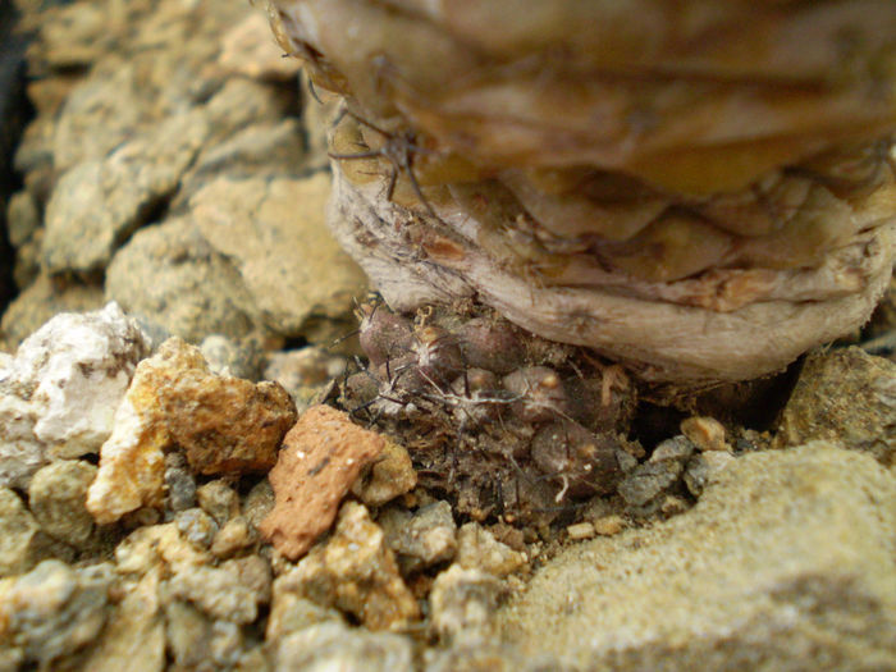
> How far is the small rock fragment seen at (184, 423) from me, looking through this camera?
1.8 inches
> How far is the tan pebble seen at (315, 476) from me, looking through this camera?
1.7 inches
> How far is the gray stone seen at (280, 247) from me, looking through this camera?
2.6 inches
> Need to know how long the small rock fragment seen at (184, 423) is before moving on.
0.5 inches
